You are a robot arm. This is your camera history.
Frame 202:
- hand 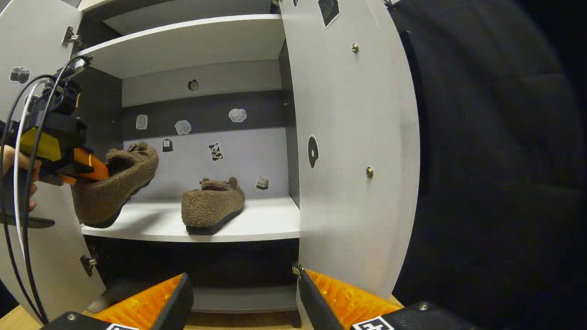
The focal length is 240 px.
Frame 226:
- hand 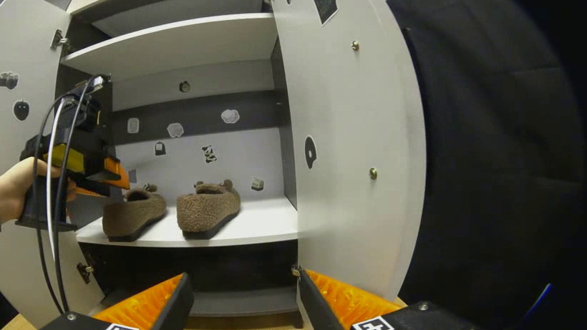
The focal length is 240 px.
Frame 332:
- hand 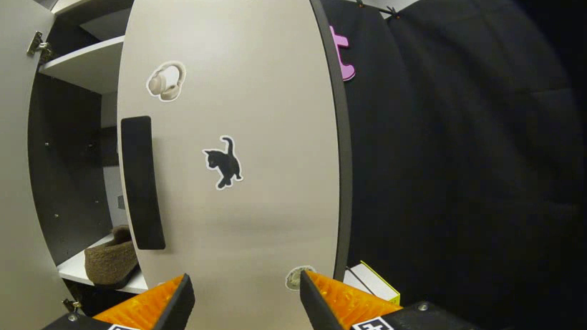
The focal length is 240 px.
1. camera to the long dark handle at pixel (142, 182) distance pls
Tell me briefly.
Close to 16.7 centimetres.
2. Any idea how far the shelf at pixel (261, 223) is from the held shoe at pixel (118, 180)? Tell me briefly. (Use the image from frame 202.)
Roughly 28.0 centimetres in a straight line.
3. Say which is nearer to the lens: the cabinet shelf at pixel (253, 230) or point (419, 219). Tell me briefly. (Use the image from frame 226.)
Point (419, 219) is in front.
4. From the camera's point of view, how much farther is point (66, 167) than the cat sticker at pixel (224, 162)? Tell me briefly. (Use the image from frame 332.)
Point (66, 167) is farther by 9.8 centimetres.
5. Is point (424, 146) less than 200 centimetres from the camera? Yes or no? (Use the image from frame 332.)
yes
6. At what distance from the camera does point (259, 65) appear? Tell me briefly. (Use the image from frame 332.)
It's 22.8 centimetres away.
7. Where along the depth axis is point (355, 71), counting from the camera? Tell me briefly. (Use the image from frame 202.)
Close to 15.6 centimetres.
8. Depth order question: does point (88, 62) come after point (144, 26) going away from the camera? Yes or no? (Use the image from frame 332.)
yes
